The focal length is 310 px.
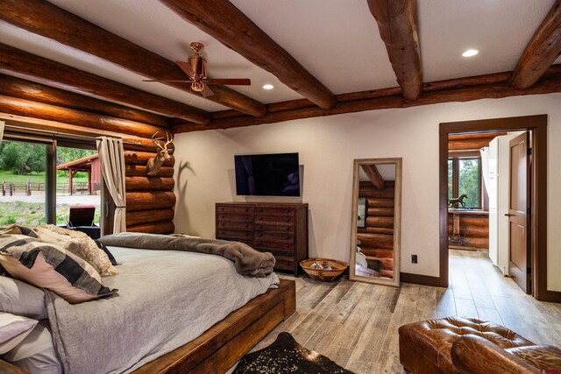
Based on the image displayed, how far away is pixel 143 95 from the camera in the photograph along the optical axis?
4371 mm

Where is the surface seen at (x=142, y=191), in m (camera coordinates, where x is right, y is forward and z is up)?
(-2.46, 5.47, -0.08)

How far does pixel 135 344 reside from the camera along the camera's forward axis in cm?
164

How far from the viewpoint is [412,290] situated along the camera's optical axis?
3.83 meters

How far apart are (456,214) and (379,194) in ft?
11.4

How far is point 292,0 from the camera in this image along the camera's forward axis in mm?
2205

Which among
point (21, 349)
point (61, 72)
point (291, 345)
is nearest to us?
point (21, 349)

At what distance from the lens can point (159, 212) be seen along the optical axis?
5.76 metres

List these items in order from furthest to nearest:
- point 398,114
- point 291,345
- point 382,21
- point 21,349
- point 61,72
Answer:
point 398,114, point 61,72, point 291,345, point 382,21, point 21,349

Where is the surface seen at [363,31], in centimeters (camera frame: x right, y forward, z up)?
(71, 264, 134)

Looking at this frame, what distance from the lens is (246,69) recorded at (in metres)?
3.52

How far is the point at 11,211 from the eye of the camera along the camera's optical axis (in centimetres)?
388

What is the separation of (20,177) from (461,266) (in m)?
6.52

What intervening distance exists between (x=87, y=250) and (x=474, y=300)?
152 inches

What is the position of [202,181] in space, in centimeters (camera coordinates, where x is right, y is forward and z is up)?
(-146, 579, 10)

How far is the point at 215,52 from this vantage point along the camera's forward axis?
3076mm

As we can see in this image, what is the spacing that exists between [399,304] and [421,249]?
3.33ft

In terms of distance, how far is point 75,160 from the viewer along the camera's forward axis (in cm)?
456

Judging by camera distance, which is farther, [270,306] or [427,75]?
[427,75]

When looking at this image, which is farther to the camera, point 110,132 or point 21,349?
point 110,132

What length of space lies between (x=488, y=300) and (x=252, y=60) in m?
3.64

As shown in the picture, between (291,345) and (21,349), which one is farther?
(291,345)

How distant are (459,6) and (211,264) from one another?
2676mm
